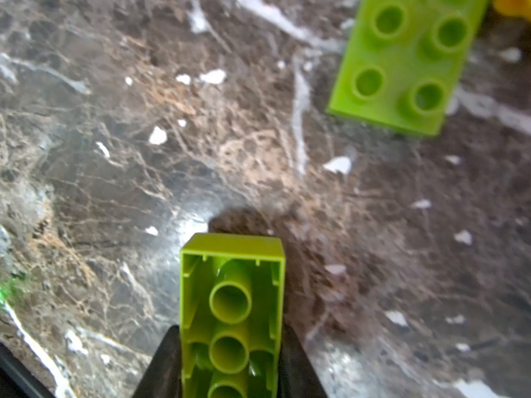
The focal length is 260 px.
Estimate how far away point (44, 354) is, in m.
0.13
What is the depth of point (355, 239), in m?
0.09
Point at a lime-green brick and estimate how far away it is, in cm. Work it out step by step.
Location: (231, 267)
Opposite edges: (181, 323), (282, 324)
Apparent size = √((282 - 181)² + (324 - 323)²) = 101 px
Actual size ≈ 3.0 cm
Depth = focal length · actual size / apparent size = 260 · 3.0 / 101 = 7.7 cm
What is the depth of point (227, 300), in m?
0.08
